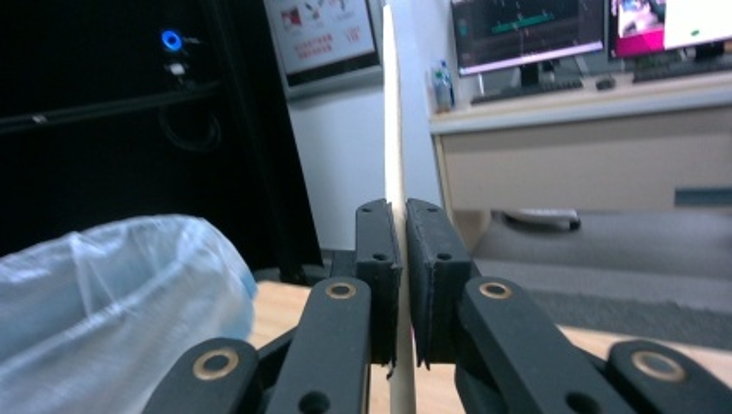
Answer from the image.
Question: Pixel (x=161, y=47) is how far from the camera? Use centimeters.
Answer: Approximately 139.7 cm.

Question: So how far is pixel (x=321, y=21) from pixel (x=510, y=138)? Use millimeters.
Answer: I'd say 905 mm.

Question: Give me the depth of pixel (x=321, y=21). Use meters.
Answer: It's 1.562 m away.

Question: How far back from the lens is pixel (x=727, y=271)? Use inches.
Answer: Estimated at 54.8 in.

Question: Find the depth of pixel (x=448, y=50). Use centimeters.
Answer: Maybe 167.1 cm.

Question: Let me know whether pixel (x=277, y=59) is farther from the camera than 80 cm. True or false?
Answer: true

